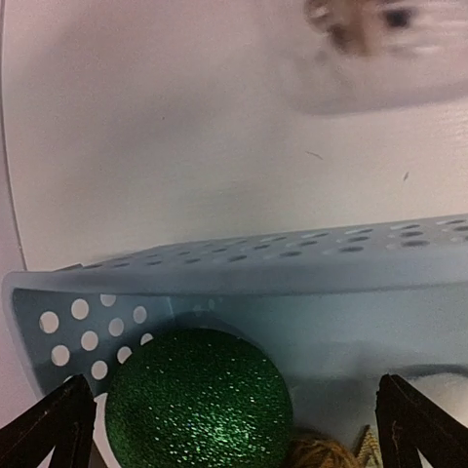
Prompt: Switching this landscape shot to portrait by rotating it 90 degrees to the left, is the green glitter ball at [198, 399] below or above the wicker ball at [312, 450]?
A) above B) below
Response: B)

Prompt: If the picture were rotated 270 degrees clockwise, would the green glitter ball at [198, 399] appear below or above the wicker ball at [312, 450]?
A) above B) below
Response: B)

